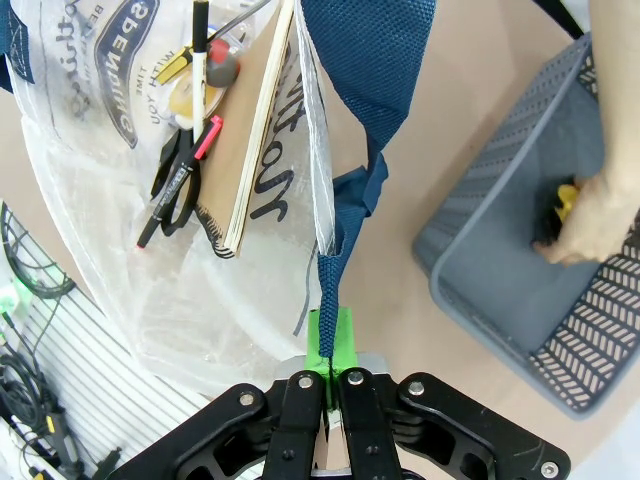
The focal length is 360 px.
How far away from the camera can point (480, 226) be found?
0.330 m

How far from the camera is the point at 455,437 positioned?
81 millimetres

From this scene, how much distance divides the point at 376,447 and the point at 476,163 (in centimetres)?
30.0

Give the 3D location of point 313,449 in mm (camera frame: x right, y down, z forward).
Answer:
(0, 47, 78)

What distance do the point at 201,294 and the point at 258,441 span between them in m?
0.307

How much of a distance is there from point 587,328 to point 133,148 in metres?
0.520

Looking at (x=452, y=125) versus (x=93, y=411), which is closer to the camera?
(x=452, y=125)

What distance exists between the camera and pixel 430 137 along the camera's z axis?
33.5 cm

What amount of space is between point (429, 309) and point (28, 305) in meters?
0.659

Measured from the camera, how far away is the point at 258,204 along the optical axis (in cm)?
37.4

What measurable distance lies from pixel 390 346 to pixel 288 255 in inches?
5.48

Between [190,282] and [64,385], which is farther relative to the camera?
[64,385]

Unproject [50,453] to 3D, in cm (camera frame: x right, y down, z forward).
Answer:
(-59.3, 45.6, 57.2)

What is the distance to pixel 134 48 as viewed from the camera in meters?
0.323

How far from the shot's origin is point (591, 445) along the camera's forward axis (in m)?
0.304

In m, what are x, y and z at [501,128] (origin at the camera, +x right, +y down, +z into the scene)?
(0.181, -0.119, 0.308)

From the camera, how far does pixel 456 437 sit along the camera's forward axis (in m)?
0.081

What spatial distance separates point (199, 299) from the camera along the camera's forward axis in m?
0.384

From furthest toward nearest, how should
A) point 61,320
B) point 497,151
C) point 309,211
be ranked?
point 61,320
point 309,211
point 497,151

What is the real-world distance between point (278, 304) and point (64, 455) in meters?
0.670

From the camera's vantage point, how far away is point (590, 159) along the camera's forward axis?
30.0 cm

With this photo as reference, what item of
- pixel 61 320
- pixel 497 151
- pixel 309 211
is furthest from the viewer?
pixel 61 320

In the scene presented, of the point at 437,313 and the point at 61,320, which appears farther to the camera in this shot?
the point at 61,320
